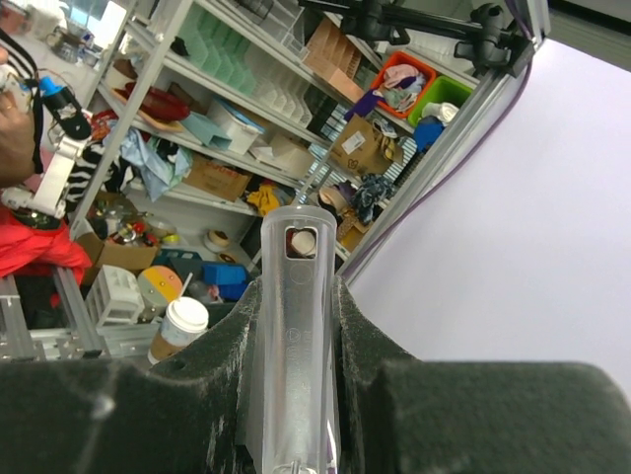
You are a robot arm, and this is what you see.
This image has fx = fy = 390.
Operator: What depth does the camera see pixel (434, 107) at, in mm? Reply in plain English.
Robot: Pixel (434, 107) appears at a camera distance of 2080 mm.
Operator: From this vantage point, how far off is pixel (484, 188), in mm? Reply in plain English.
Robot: In camera coordinates, pixel (484, 188) has a depth of 629 mm.
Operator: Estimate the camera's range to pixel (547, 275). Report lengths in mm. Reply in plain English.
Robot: Pixel (547, 275) has a depth from the camera of 560 mm.
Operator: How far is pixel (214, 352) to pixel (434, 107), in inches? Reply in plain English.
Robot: Measured point to point, pixel (214, 352) and pixel (434, 107) are 87.6 in apart.
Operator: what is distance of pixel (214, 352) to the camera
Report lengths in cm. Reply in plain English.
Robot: Pixel (214, 352) sits 8.3 cm from the camera.
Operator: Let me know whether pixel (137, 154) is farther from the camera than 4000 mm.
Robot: nope
